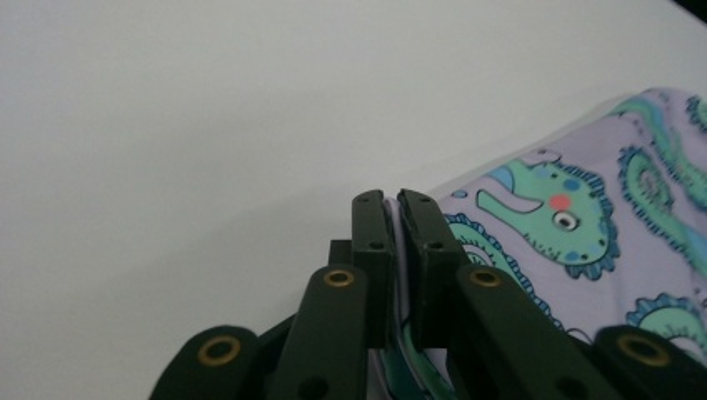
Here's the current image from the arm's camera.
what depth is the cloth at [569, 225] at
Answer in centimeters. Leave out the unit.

14.3

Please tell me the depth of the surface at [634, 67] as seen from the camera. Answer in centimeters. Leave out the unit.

27.5

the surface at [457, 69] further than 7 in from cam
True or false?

true

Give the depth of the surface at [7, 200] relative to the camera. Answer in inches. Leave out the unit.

4.6

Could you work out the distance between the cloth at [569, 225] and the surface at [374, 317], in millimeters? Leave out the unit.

105

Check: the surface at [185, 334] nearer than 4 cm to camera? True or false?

false

